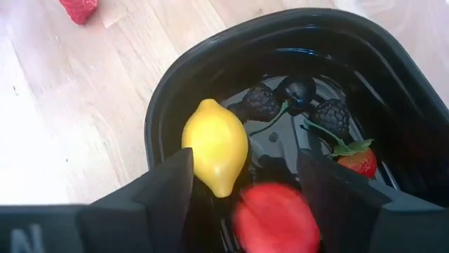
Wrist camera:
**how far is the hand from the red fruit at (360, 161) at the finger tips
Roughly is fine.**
8 centimeters

